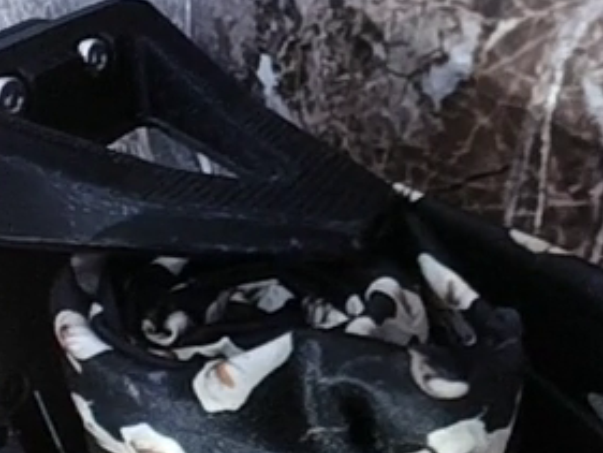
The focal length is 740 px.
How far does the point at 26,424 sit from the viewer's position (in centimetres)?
15.3

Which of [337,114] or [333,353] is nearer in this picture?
[333,353]

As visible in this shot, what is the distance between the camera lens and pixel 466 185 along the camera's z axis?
0.329ft

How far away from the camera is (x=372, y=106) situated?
11.1cm

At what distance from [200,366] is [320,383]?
1.4 centimetres

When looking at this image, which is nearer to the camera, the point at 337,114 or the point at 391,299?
the point at 391,299

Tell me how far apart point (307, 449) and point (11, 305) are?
79 millimetres

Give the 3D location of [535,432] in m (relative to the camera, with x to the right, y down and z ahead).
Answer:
(0.030, 0.028, 0.092)

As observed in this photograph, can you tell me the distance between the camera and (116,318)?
0.307 feet

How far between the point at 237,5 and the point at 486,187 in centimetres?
6.4

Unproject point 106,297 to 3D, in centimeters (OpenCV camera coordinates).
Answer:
(-2.6, 1.0, 9.7)

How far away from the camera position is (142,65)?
0.136 metres

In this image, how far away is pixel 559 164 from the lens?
8.5cm

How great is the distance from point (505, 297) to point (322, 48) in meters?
0.051

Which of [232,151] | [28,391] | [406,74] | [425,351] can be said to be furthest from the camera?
[28,391]

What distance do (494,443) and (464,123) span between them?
0.138 feet

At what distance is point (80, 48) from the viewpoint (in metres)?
0.129

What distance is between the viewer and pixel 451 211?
9.8 centimetres

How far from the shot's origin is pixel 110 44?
0.132m

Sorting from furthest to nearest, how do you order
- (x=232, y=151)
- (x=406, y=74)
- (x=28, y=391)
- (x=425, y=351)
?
(x=28, y=391) > (x=232, y=151) > (x=406, y=74) > (x=425, y=351)

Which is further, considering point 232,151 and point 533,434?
point 232,151

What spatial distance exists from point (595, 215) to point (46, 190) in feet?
0.241

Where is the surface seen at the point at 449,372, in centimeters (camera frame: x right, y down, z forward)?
(1.5, 1.6, 7.7)
